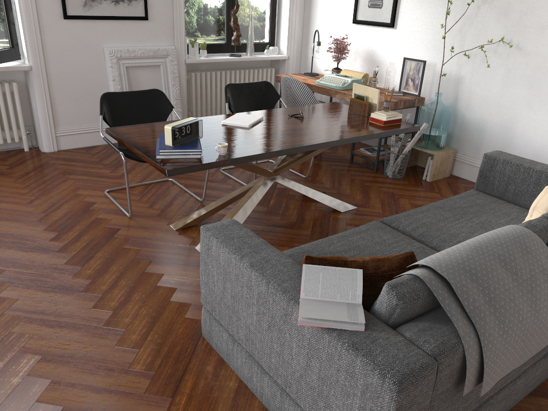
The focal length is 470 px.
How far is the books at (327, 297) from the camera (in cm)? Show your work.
Opposite edges: (300, 297), (362, 297)
Physical size ≈ 22.4 cm
Apparent size = 362 − 300 = 62 px
Depth = focal length × physical size / apparent size = 470 × 22.4 / 62 = 169.8 cm
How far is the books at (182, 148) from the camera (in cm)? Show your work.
Opposite edges: (158, 143), (200, 142)
Physical size ≈ 25.8 cm
Apparent size = √((200 − 158)² + (143 − 142)²) = 42 px
Depth = focal length × physical size / apparent size = 470 × 25.8 / 42 = 288.7 cm
